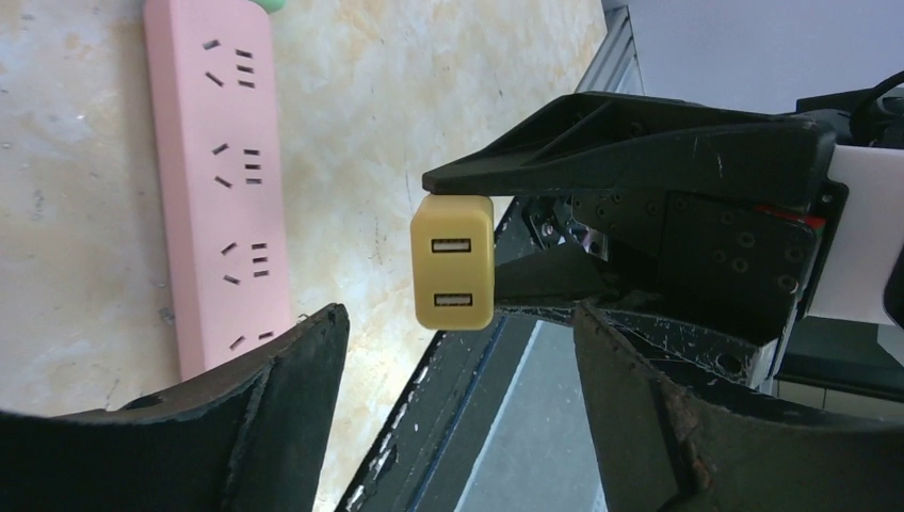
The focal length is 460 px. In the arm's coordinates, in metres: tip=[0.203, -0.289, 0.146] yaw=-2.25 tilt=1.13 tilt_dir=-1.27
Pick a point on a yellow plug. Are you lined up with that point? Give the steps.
Yellow plug: pixel (453, 266)
Spot straight below the gripper: (281, 292)
Error right in the image ≈ -0.005 m (measured in the arm's xy plane; from this camera angle, the point appears right of the landing spot)
Error up in the image ≈ 0.017 m
Image right, in the arm's axes = (cos(yaw), sin(yaw)) = (cos(-2.25), sin(-2.25)) = (-0.628, -0.778)
Image up, in the arm's axes = (-sin(yaw), cos(yaw)) = (0.778, -0.628)
Move = error right × image right + error up × image up = -0.005 × (-0.628, -0.778) + 0.017 × (0.778, -0.628) = (0.016, -0.007) m
Goal = tip + move = (0.203, -0.289) + (0.016, -0.007) = (0.219, -0.296) m
Length of the move = √(0.016² + (-0.007)²) = 0.017 m
Lined up (within 0.02 m)? 0.017 < 0.02, so yes
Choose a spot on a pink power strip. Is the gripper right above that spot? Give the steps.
Pink power strip: pixel (208, 34)
Spot straight below the gripper: (281, 292)
Error right in the image ≈ -0.037 m
Error up in the image ≈ 0.109 m
Image right, in the arm's axes = (cos(yaw), sin(yaw)) = (cos(-2.25), sin(-2.25)) = (-0.628, -0.778)
Image up, in the arm's axes = (-sin(yaw), cos(yaw)) = (0.778, -0.628)
Move = error right × image right + error up × image up = -0.037 × (-0.628, -0.778) + 0.109 × (0.778, -0.628) = (0.108, -0.040) m
Goal = tip + move = (0.203, -0.289) + (0.108, -0.040) = (0.311, -0.329) m
Length of the move = √(0.108² + (-0.040)²) = 0.115 m
Lined up (within 0.02 m)? 0.115 ≥ 0.02, so no
